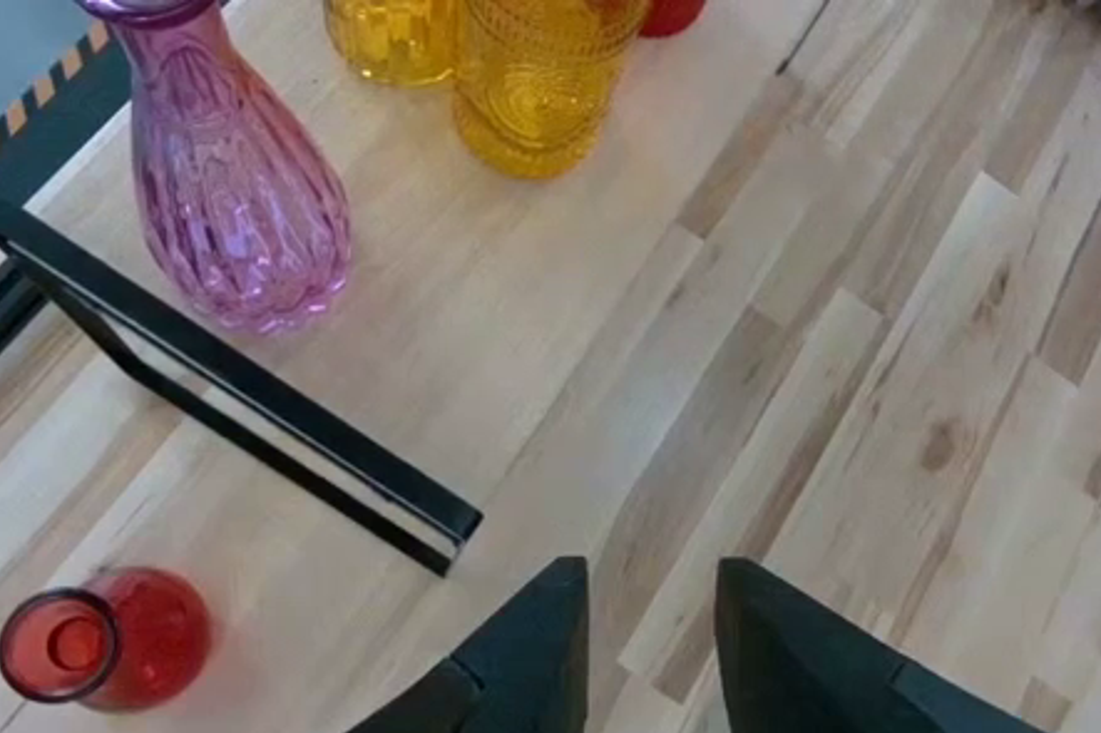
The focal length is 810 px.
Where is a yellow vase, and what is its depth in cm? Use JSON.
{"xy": [543, 48], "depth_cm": 25.7}
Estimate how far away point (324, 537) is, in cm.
42.8
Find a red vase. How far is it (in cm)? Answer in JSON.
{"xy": [105, 642], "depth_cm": 31.0}
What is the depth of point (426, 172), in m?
0.33
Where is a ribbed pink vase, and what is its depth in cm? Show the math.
Pixel: (239, 185)
Edges: (134, 179), (304, 130)
Size in the image = √((304 − 134)² + (179 − 130)²) = 177 px
Physical size ≈ 5.0 cm
Depth = focal length × physical size / size in the image = 810 × 5.0 / 177 = 22.9 cm
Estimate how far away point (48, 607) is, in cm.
30.9
